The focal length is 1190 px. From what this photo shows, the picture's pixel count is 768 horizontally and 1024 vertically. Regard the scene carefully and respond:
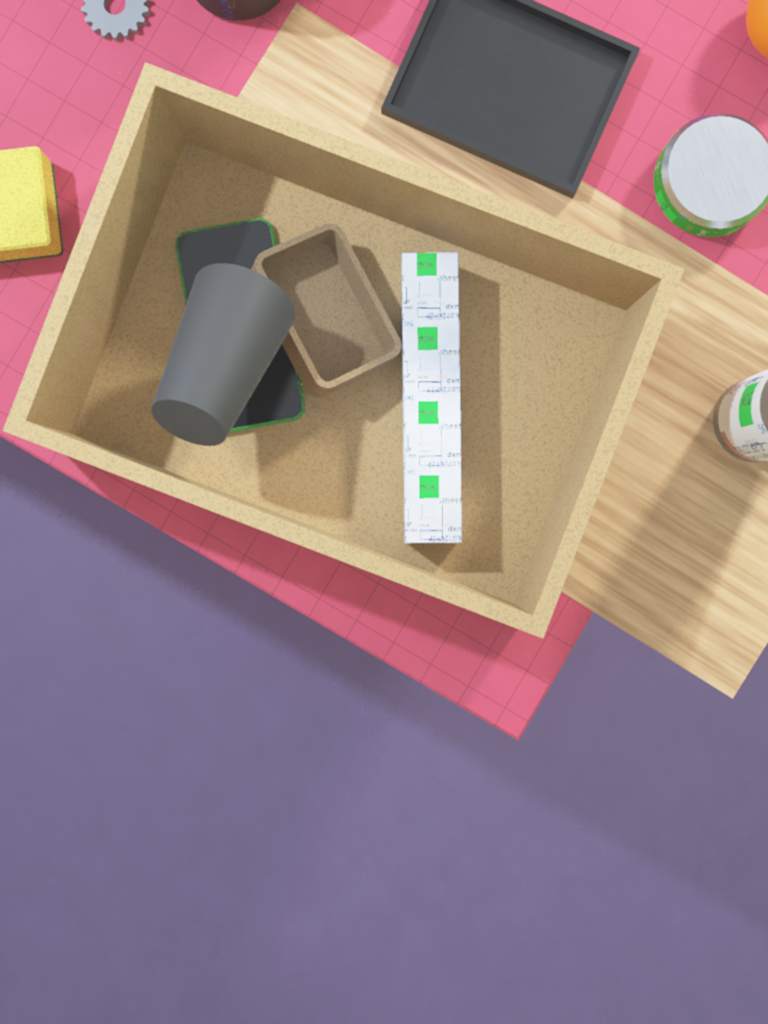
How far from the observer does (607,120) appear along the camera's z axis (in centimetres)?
88.7

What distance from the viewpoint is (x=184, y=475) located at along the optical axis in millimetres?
897

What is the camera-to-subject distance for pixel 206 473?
897 mm

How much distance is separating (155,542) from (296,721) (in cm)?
31.6

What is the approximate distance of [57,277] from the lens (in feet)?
2.96

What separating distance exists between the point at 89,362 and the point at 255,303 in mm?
154

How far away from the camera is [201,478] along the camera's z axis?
89.7cm

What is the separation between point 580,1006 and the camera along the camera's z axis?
164.0 centimetres

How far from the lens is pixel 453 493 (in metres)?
0.85

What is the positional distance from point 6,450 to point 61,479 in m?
0.09

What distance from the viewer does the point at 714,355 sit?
90.0 cm

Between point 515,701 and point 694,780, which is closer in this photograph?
point 515,701

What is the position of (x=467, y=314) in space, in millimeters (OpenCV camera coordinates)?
(63, -149, 898)

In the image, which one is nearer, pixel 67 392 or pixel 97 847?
pixel 67 392

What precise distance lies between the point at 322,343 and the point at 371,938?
1.04 meters

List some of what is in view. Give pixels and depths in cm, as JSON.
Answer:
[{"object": "tray", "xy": [329, 310], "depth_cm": 88.6}, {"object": "box", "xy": [431, 398], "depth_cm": 85.3}]

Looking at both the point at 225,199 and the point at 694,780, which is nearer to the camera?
the point at 225,199

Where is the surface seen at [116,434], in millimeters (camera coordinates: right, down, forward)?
(-202, -59, 897)
